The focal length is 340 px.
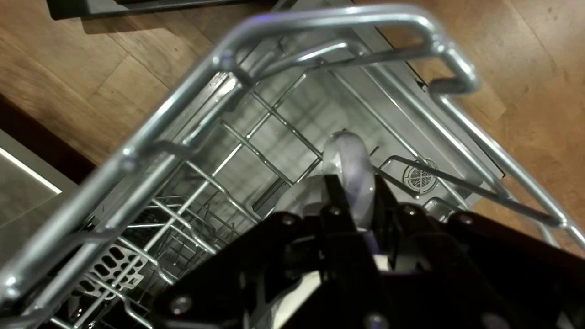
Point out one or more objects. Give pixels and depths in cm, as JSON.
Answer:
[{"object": "grey basket", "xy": [109, 270], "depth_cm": 45.6}]

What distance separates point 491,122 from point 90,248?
102.5 centimetres

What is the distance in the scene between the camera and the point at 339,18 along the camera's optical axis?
0.261ft

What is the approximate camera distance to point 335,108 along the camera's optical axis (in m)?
0.665

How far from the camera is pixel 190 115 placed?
0.630 m

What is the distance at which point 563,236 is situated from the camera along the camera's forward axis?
3.478 feet

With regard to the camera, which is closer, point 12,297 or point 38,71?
point 12,297

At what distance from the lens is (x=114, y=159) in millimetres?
76

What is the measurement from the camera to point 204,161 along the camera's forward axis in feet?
2.209

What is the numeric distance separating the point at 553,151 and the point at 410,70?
640 mm

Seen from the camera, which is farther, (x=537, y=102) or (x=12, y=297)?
(x=537, y=102)

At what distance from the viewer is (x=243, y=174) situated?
68.0 cm

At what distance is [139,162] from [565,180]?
1256 mm

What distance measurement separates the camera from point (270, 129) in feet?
2.174

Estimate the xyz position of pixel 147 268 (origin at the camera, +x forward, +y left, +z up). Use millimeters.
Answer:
(482, 211, -149)

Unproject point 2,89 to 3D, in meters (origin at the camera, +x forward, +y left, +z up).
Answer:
(0.754, 0.655, 0.171)

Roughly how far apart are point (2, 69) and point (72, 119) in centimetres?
17.1

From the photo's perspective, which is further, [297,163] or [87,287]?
[297,163]
